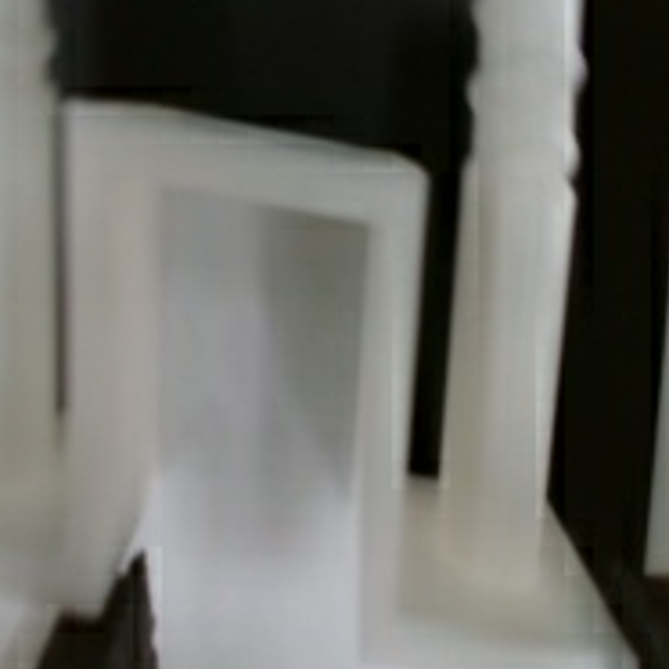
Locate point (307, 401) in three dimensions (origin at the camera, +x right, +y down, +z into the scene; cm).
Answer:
(-0.5, 0.6, 9.8)

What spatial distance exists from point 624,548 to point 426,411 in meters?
0.038

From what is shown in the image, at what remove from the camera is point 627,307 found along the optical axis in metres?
0.096

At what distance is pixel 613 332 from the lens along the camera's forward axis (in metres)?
0.096

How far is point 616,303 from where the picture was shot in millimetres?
96

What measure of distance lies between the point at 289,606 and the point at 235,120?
0.048 m

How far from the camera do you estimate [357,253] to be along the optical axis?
94mm

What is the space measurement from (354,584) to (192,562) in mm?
29

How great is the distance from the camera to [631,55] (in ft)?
0.297

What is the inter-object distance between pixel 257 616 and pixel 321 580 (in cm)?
1.2

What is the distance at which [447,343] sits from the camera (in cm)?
9.6

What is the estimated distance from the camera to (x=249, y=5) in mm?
89

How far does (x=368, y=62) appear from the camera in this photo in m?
0.090

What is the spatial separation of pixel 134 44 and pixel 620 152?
0.259ft

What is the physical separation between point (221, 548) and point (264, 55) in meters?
0.048

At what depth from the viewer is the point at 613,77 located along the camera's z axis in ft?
0.299

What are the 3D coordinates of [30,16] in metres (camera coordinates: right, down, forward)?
(-0.043, -0.025, 0.081)

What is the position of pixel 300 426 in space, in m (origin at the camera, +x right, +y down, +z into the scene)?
(-0.006, 0.009, 0.098)
